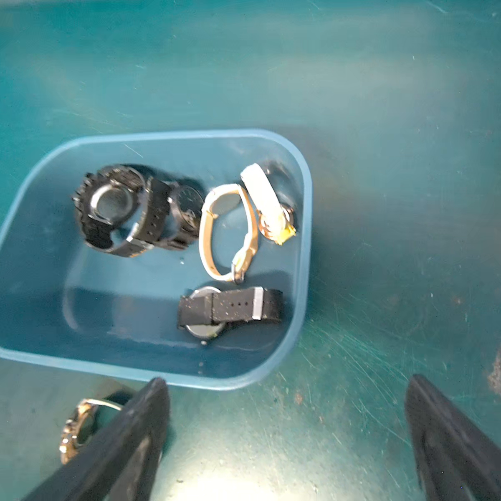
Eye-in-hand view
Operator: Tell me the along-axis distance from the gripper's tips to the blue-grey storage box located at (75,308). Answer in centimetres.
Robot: 14.2cm
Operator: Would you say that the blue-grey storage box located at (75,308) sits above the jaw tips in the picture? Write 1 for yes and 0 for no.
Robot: 1
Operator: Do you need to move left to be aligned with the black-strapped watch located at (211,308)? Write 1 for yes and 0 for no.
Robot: 1
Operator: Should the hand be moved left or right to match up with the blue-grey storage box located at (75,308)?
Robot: left
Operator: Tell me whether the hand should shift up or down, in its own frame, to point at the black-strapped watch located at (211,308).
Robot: down
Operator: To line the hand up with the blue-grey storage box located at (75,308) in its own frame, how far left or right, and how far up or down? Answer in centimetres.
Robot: left by 18.9cm, down by 7.9cm
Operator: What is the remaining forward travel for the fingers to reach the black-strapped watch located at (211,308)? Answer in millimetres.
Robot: 115mm
